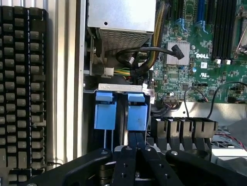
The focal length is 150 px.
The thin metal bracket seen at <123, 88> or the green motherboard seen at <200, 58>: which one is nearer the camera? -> The thin metal bracket is closest.
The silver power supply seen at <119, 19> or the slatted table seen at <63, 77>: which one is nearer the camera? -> The silver power supply is closest.
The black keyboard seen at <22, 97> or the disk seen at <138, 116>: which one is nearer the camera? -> The disk is closest.
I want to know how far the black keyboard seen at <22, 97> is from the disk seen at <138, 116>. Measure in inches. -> Estimated: 8.7 in.
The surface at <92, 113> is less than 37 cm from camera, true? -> Yes
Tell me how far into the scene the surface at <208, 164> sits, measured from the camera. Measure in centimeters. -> 9.0 cm.
